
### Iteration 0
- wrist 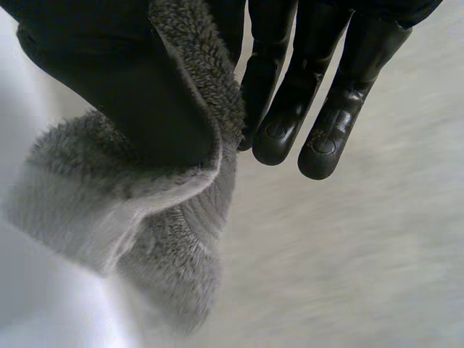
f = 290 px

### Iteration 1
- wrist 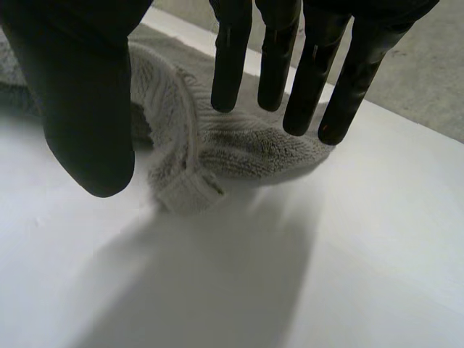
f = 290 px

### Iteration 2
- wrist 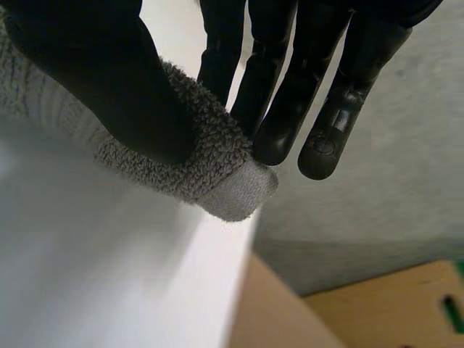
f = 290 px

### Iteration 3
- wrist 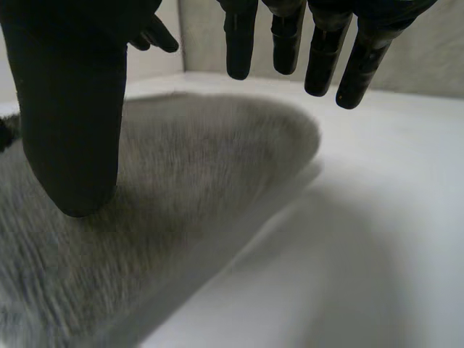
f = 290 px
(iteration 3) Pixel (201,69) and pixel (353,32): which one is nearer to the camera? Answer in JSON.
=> {"value": "pixel (353,32)"}
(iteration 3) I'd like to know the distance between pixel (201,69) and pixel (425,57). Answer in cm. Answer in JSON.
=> {"value_cm": 58.6}
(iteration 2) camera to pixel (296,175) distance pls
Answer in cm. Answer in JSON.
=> {"value_cm": 74.2}
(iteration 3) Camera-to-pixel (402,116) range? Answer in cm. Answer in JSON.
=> {"value_cm": 45.4}
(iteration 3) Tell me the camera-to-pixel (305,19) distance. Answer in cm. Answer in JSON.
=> {"value_cm": 62.8}
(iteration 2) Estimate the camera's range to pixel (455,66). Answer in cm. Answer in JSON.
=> {"value_cm": 52.5}
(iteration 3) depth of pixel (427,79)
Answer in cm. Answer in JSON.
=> {"value_cm": 52.1}
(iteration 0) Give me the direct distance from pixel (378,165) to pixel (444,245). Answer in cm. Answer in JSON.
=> {"value_cm": 18.4}
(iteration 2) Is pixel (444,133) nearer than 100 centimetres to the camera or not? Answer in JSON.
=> {"value": true}
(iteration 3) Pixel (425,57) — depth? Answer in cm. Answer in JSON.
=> {"value_cm": 51.1}
